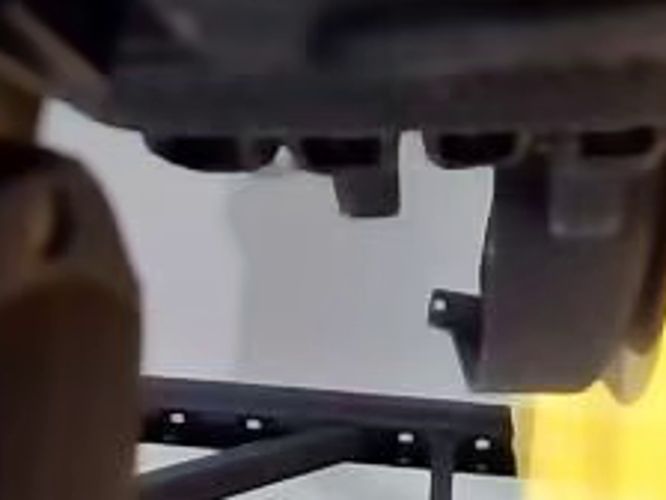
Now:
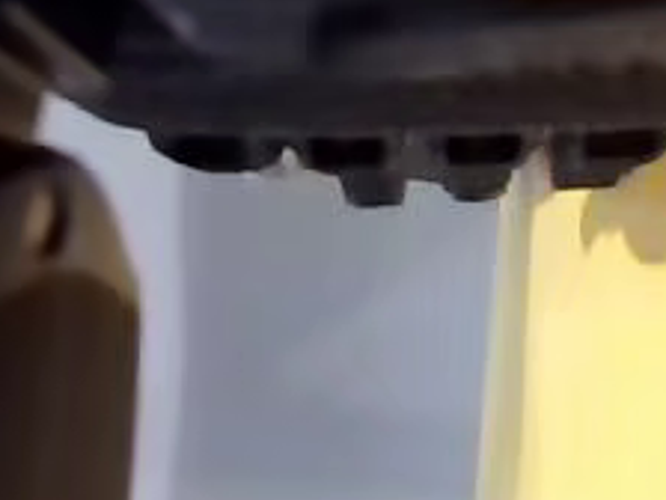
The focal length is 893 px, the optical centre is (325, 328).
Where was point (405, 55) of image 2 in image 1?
on the gripper
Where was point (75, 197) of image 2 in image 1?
on the gripper
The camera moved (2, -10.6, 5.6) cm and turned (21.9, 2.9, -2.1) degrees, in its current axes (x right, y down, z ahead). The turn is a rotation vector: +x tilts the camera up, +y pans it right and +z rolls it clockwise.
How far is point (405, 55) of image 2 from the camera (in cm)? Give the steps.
Match in image 1: it moves with the camera, so can't triangulate
Depth by eye ~ 6.3 cm
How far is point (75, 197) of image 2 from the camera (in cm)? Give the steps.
Match in image 1: it moves with the camera, so can't triangulate
Depth by eye ~ 6.9 cm
